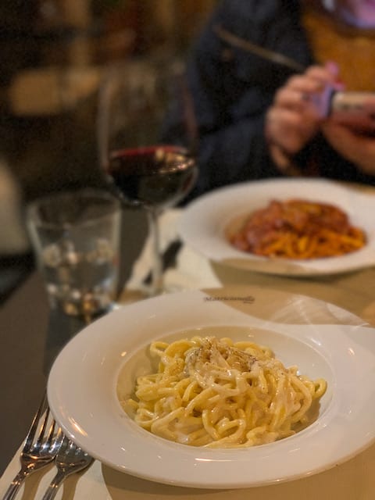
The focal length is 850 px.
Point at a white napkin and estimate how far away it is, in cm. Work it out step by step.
Location: (184, 264)
Endpoints: (135, 262), (210, 265)
Apparent size = √((210 - 135)² + (265 - 262)²) = 75 px
Physical size ≈ 7.2 cm
Distance from the camera = focal length × physical size / apparent size = 850 × 7.2 / 75 = 81.6 cm
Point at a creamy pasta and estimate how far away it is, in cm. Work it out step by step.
Location: (222, 394)
Endpoints: (120, 401), (319, 397)
Apparent size = √((319 - 120)² + (401 - 397)²) = 199 px
Physical size ≈ 13.5 cm
Distance from the camera = focal length × physical size / apparent size = 850 × 13.5 / 199 = 57.7 cm
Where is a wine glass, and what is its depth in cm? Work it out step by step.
Location: (144, 144)
Endpoints: (140, 62), (161, 291)
Apparent size = √((161 - 140)² + (291 - 62)²) = 230 px
Physical size ≈ 21.3 cm
Distance from the camera = focal length × physical size / apparent size = 850 × 21.3 / 230 = 78.7 cm
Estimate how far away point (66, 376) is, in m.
0.58
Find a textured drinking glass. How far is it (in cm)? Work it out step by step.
Location: (77, 248)
Endpoints: (69, 192), (87, 316)
Apparent size = √((87 - 69)² + (316 - 192)²) = 125 px
Physical size ≈ 11.4 cm
Distance from the camera = focal length × physical size / apparent size = 850 × 11.4 / 125 = 77.5 cm
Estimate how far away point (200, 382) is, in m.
0.59
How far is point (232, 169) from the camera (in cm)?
123.4
